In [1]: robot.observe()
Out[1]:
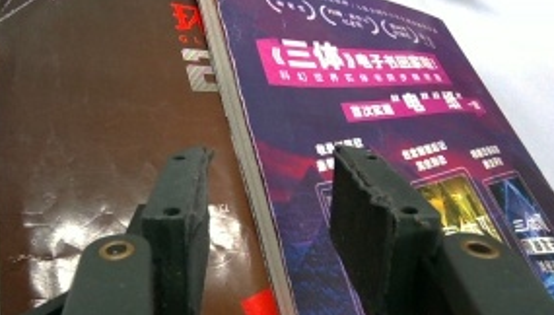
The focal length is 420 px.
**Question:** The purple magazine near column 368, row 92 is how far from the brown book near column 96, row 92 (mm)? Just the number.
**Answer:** 124

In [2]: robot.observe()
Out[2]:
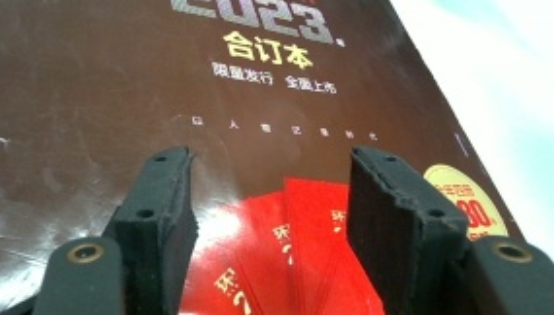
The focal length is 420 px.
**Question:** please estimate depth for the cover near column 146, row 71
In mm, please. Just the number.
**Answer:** 130

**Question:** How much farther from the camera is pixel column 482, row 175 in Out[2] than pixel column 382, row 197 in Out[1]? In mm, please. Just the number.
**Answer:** 124

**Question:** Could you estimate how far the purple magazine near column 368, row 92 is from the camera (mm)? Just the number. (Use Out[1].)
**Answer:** 205

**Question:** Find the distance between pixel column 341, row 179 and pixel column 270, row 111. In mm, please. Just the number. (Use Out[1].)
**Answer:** 72

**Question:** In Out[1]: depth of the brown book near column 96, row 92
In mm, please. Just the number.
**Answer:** 138

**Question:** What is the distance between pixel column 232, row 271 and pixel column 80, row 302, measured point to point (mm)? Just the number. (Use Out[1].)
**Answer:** 77

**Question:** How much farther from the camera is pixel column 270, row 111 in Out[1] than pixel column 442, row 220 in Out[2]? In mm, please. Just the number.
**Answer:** 93

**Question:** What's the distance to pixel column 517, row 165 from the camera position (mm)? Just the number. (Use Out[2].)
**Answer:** 234

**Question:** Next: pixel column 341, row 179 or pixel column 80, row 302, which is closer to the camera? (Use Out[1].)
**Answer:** pixel column 80, row 302

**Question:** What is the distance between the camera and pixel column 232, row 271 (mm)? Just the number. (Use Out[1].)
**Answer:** 130

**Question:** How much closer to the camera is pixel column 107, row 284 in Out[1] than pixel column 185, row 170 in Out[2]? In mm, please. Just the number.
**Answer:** 30

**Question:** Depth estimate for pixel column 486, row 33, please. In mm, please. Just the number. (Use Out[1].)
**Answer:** 342

